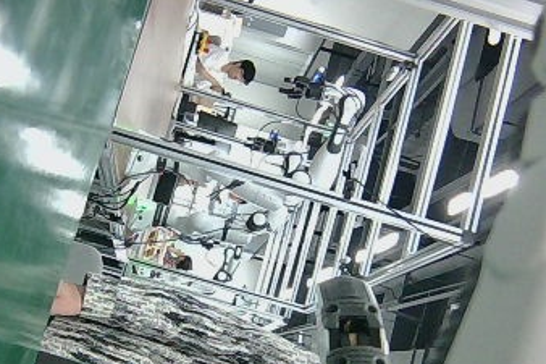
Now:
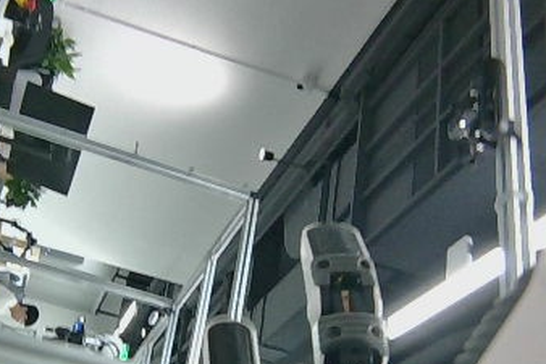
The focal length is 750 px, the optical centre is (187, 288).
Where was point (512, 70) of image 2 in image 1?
out of view
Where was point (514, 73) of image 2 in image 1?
out of view
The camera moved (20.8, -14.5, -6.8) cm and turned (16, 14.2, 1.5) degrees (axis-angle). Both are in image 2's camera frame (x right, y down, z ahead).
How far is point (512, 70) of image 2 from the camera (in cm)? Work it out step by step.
Match in image 1: out of view, so can't triangulate
Depth by eye ≈ 102.8 cm
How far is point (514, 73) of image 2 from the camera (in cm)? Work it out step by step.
Match in image 1: out of view, so can't triangulate
Depth by eye ≈ 102.9 cm
